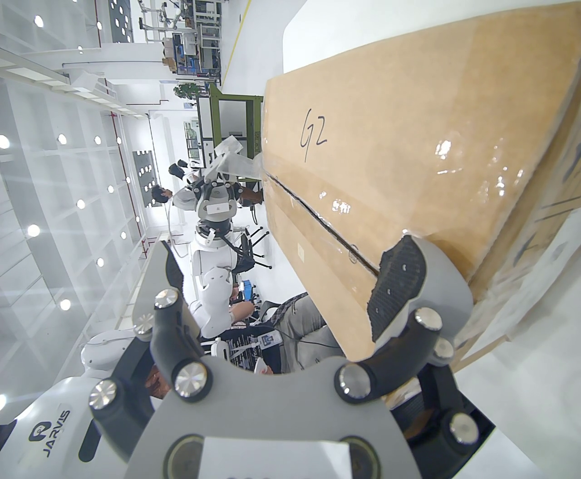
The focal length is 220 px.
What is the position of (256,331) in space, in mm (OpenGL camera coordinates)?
(-121, -471, -1001)

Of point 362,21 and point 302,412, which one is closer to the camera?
point 302,412

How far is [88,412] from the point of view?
1.065 feet

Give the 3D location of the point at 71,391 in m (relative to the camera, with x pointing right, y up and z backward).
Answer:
(-0.380, -0.293, -0.353)

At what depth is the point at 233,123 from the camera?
73.90 inches

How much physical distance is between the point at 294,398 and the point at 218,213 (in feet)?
1.21

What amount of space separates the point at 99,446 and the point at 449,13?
0.74 metres

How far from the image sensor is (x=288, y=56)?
60.3cm

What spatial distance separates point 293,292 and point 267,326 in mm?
1512

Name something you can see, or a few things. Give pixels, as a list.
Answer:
- loose clear tape strip (231, 159)

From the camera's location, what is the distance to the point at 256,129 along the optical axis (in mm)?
1693

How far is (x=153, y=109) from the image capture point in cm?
556.6

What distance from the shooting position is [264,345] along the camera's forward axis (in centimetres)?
96.7

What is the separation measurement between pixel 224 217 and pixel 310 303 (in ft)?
2.32

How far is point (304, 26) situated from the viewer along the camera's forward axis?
486mm

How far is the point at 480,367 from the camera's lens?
0.743ft
